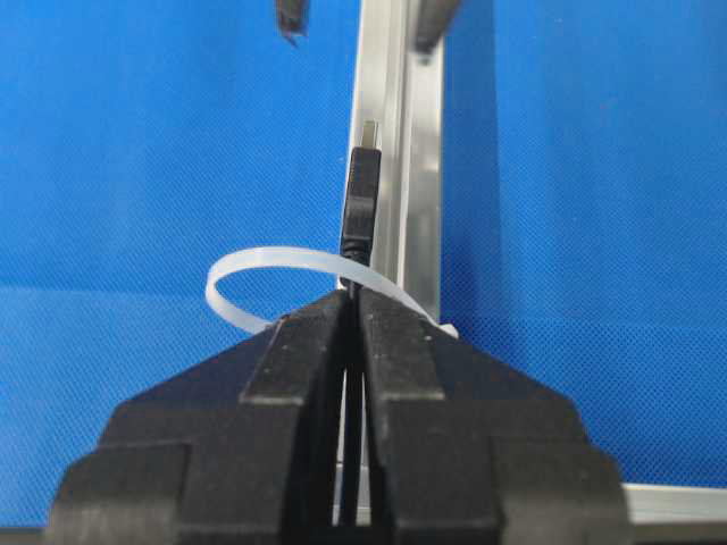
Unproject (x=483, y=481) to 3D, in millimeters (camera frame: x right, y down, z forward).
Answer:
(12, 19, 69)

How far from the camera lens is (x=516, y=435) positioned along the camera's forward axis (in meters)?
0.08

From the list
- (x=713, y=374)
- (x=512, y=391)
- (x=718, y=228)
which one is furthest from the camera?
(x=718, y=228)

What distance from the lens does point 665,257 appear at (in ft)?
0.79

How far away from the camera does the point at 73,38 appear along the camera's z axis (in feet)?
0.93

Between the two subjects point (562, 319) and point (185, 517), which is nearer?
point (185, 517)

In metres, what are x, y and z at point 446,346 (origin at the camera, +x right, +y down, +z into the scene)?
(0.013, 0.009, 0.106)

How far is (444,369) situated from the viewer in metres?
0.10

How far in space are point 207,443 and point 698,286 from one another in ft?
0.67

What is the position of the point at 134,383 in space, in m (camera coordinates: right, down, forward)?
(-0.067, 0.030, 0.220)

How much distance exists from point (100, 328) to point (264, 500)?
177 mm

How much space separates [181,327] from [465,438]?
0.545ft

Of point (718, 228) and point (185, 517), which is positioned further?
point (718, 228)

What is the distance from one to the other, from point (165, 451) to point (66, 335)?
171mm

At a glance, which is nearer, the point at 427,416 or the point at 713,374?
the point at 427,416

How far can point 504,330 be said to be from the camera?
0.23 metres

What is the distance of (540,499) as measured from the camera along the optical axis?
67 mm

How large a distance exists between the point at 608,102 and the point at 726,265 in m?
0.07

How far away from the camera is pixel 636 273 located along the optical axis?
0.24 m

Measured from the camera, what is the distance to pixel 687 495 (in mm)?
179

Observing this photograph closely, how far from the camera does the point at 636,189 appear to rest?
0.25 meters

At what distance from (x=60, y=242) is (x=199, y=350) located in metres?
0.06

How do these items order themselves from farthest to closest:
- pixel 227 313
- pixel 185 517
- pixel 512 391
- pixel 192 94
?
pixel 192 94
pixel 227 313
pixel 512 391
pixel 185 517
